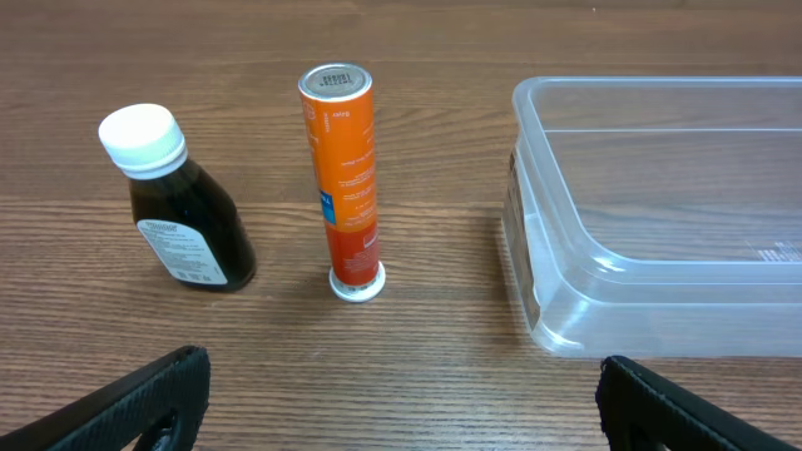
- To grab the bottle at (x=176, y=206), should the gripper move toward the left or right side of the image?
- Left.
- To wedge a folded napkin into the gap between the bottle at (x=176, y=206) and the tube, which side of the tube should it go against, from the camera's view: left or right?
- Left.
